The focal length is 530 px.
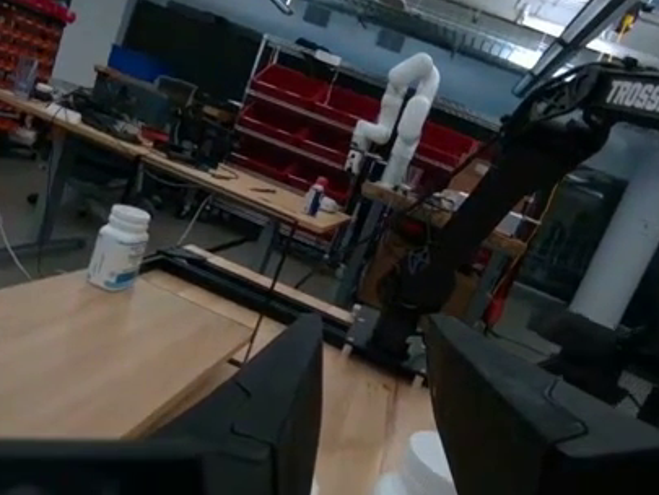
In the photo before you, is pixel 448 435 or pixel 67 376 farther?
pixel 67 376

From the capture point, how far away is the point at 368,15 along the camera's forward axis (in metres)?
5.02

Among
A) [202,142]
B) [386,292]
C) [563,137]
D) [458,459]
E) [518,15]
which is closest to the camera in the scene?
[458,459]

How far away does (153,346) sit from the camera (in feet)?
1.56

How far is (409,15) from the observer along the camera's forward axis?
193.14 inches

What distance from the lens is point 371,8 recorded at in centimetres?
496.4

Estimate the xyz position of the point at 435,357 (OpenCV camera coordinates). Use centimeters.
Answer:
(2.0, 2.0, 9.8)

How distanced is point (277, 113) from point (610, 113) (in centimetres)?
387.8

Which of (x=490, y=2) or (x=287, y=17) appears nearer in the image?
(x=490, y=2)

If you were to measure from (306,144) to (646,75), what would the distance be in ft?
11.63

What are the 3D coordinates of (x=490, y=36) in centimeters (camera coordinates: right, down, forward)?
(149.4, -195.7, 486.6)

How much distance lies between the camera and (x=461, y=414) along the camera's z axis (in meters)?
0.09

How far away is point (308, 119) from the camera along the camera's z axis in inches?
162.92

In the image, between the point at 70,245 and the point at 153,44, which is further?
the point at 153,44

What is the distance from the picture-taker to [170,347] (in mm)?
486

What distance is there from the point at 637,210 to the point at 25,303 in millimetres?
5130

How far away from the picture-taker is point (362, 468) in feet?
1.63

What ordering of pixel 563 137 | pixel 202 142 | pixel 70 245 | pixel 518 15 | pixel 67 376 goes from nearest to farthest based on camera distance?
pixel 67 376 → pixel 563 137 → pixel 70 245 → pixel 202 142 → pixel 518 15

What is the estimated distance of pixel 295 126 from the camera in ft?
13.59

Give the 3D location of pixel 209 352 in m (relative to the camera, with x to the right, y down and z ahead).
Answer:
(-0.116, 0.101, 0.507)

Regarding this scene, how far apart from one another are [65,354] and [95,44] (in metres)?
5.41

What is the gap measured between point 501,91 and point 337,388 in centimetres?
490.3

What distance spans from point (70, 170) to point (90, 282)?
2.86 metres
